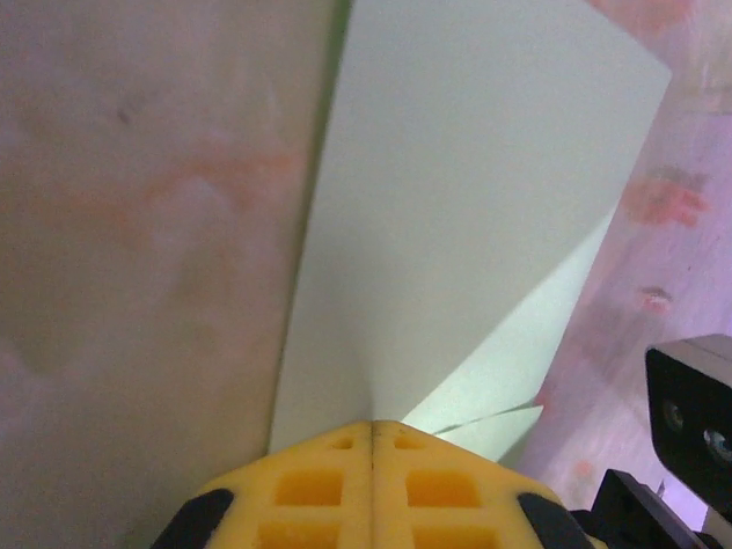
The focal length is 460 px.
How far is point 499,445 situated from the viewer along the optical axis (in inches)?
5.72

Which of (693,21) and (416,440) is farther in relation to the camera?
(693,21)

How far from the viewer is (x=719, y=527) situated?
0.474 feet

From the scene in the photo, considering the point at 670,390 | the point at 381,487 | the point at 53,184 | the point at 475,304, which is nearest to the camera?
the point at 53,184

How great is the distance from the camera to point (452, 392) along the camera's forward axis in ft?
0.371

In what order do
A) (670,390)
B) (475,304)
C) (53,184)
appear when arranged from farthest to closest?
(670,390), (475,304), (53,184)

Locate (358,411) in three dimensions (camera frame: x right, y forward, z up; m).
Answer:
(-0.001, 0.090, -0.027)

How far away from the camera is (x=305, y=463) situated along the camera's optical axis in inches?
2.84

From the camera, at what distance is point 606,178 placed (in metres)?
0.138

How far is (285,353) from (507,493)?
0.038 meters

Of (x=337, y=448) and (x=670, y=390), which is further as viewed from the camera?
(x=670, y=390)

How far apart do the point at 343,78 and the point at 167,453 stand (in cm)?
5.8

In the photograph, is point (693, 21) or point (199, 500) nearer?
point (199, 500)

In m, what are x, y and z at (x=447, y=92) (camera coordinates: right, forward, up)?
(0.014, 0.079, 0.032)

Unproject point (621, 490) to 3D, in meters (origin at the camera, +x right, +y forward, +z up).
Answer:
(0.094, 0.166, -0.080)

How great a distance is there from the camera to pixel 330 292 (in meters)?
0.075

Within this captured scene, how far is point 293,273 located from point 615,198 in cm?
12.5

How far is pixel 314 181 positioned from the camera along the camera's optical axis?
0.216 feet

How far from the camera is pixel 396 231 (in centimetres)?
8.1

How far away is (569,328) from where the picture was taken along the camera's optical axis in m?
0.157

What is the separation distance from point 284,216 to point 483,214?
50 millimetres

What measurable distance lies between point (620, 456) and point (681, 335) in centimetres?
9.9

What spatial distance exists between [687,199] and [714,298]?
0.222 metres
